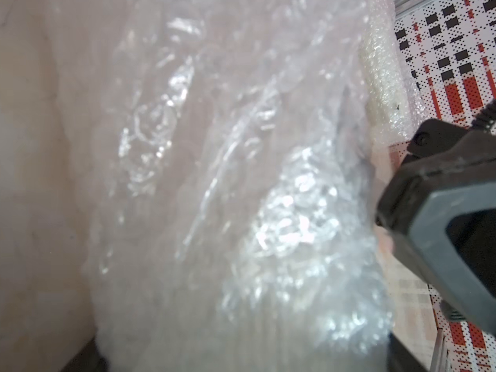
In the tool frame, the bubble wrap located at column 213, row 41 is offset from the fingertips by 0.6 cm left, 8.6 cm up and 0.5 cm back.
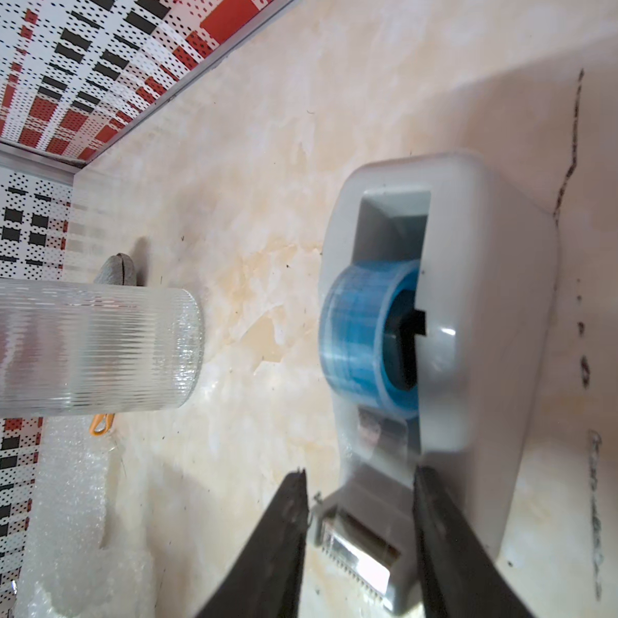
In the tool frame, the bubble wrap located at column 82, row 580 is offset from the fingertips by 19.4 cm left, 18.4 cm down and 7.3 cm forward.
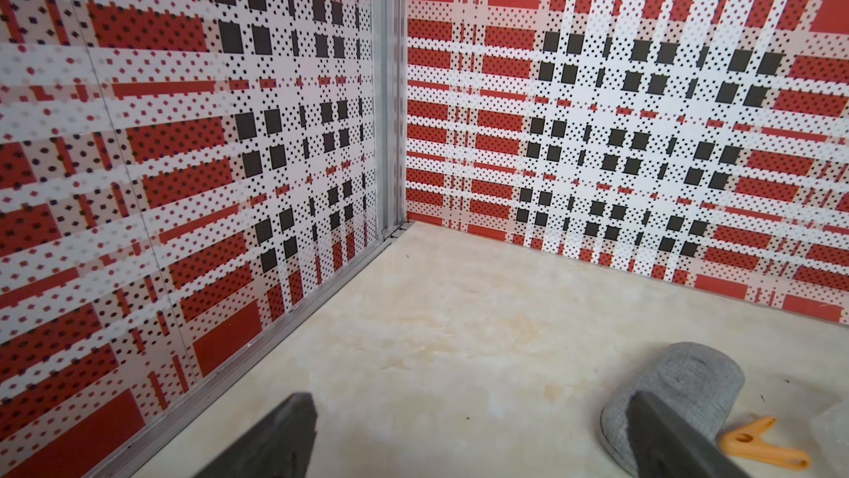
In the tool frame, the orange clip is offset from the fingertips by 20.7 cm right, 16.3 cm down and 8.9 cm forward.
